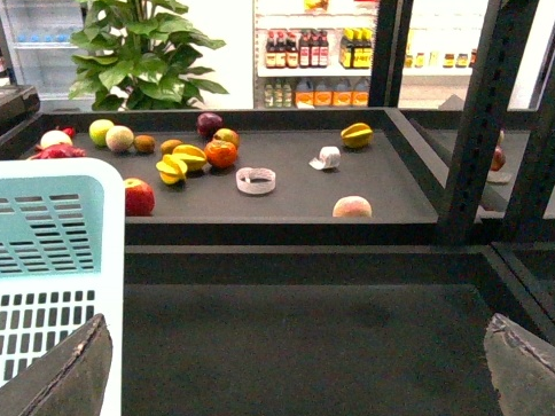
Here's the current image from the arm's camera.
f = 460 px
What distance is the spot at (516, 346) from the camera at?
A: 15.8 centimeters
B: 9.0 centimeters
B
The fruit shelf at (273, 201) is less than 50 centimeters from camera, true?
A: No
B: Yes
A
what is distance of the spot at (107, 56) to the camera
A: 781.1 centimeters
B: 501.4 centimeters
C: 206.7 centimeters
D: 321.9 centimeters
C
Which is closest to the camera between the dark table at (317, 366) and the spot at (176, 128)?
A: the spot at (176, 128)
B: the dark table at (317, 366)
B
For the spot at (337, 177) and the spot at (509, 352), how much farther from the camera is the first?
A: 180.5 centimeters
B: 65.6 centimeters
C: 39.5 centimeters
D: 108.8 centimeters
D
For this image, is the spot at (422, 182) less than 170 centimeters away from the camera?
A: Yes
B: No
A
